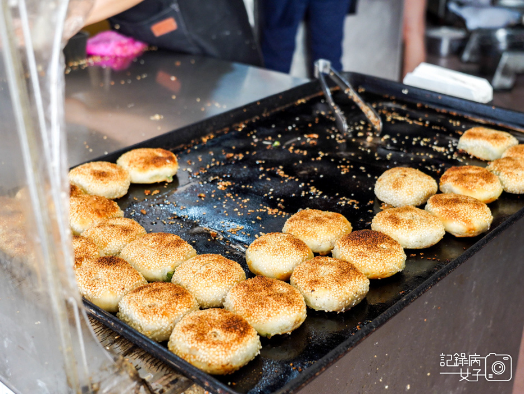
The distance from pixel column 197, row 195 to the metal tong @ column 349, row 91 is 12.7 inches.
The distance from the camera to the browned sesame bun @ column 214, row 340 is 30.7 inches.
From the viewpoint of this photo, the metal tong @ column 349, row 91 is 47.5 inches away.
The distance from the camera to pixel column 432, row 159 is 44.1 inches.
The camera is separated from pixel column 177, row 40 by 58.8 inches.
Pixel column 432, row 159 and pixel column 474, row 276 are 9.2 inches apart.
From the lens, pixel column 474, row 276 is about 37.1 inches away.
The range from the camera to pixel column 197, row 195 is 40.6 inches.
